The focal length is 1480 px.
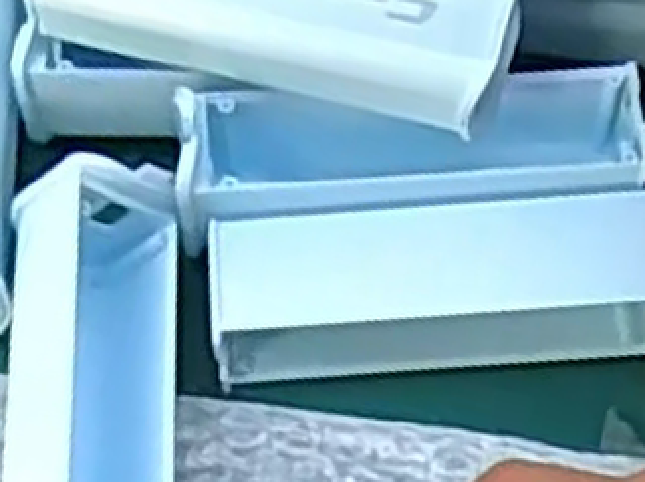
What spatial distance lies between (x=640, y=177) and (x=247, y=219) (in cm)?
8.5

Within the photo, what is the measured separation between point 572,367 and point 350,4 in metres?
0.092

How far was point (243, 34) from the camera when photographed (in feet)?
1.028

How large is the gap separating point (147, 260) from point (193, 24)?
0.051 meters

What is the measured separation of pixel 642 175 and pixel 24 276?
5.27 inches

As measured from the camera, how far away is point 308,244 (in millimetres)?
321

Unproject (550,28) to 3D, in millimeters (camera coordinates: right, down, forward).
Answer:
(53, -49, 348)

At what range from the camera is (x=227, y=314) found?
1.003 ft

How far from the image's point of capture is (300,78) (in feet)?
1.036

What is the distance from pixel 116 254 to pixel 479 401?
0.086m

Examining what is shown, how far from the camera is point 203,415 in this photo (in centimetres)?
32.1

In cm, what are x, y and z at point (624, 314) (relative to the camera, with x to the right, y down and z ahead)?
(6.6, 1.6, 32.5)

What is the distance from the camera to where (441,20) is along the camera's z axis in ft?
0.993

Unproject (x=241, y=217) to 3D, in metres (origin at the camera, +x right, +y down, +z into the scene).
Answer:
(-0.018, -0.005, 0.321)

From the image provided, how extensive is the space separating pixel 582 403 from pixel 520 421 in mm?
14

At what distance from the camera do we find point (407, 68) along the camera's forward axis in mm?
304

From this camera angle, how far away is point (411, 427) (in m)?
0.316

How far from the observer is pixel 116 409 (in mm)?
315
